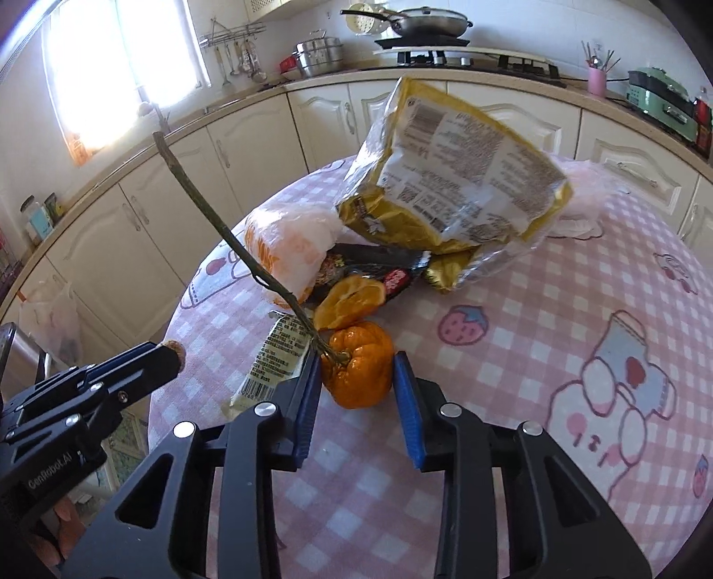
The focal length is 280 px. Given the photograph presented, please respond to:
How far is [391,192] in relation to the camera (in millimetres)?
174

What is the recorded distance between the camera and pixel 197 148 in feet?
2.89

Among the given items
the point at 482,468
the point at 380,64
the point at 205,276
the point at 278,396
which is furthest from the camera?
the point at 380,64

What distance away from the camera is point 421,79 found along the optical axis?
2.143 feet

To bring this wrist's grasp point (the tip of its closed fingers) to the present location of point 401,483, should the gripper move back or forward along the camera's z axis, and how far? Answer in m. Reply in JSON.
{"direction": "back", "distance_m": 0.032}

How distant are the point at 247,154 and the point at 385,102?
650mm

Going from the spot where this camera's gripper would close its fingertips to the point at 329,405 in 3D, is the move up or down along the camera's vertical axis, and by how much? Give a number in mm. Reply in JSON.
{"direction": "down", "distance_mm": 21}

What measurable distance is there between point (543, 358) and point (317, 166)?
4.552ft

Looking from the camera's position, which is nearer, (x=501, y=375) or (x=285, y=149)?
(x=501, y=375)

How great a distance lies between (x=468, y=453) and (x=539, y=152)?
15.5 cm

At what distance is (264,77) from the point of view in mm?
1326

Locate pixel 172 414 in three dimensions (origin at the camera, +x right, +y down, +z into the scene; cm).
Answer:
(-11.6, 7.9, 13.3)

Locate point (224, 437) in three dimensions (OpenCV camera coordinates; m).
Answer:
(-0.040, 0.045, 0.069)

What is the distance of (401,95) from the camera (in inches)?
5.59

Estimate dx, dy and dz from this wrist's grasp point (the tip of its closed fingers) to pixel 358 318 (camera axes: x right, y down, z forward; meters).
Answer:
(0.001, -0.022, 0.009)

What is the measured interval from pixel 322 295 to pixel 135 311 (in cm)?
124.1

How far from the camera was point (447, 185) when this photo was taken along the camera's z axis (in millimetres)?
152

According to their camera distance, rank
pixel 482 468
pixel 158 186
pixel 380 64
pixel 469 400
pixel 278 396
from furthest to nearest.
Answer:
pixel 380 64 > pixel 158 186 > pixel 469 400 > pixel 278 396 > pixel 482 468

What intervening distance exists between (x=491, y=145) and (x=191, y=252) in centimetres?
125.2

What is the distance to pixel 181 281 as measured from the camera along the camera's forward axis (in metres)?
1.09

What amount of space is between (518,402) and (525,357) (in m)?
0.03

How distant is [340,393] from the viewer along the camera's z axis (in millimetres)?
113

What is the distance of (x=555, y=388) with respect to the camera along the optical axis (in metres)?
0.11

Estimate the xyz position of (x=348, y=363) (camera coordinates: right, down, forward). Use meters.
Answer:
(-0.003, 0.031, 0.115)

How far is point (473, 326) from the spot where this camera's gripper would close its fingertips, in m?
0.07

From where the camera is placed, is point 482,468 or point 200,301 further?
point 200,301
